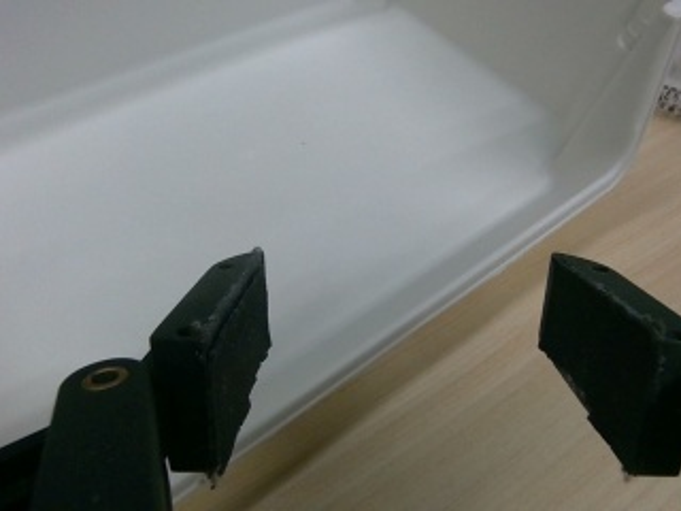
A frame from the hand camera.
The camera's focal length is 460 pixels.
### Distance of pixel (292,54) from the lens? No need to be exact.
26 centimetres

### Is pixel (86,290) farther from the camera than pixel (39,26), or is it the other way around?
pixel (39,26)

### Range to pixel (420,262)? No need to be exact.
19 centimetres

